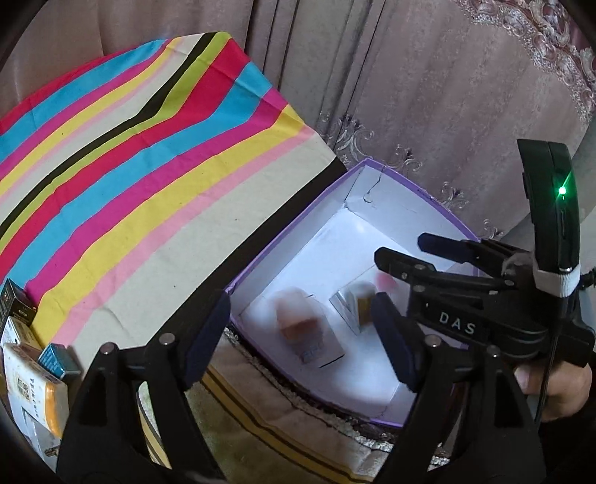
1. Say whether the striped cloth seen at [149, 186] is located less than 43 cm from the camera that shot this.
yes
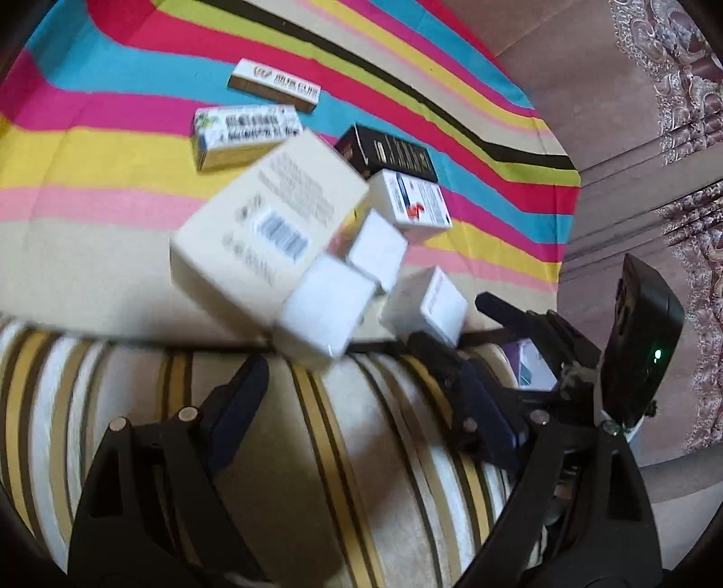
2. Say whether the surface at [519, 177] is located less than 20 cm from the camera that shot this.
no
